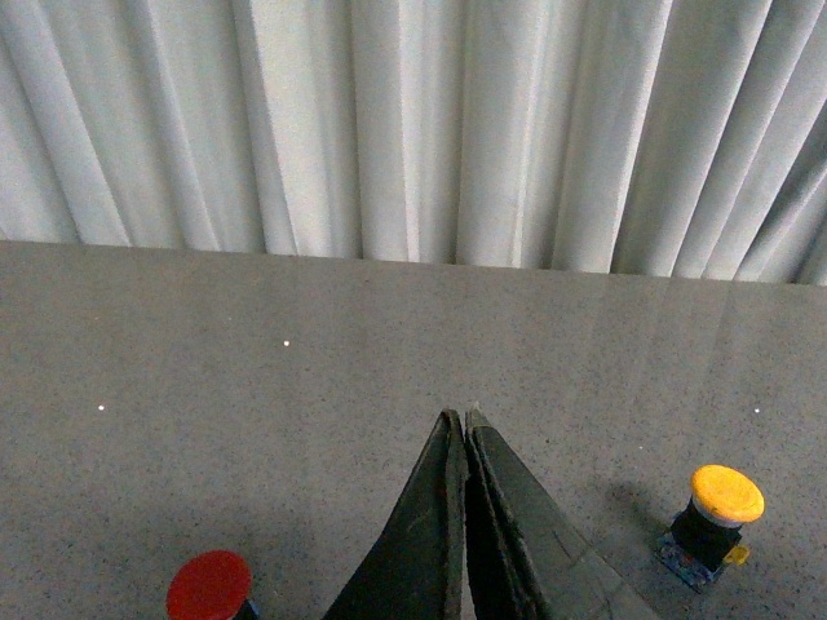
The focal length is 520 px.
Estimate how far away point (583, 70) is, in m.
0.582
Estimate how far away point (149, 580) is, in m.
0.317
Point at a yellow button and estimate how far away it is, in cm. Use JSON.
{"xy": [710, 525], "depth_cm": 28.8}
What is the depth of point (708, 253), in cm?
67.0
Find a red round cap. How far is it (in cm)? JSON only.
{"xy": [211, 587], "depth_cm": 22.8}
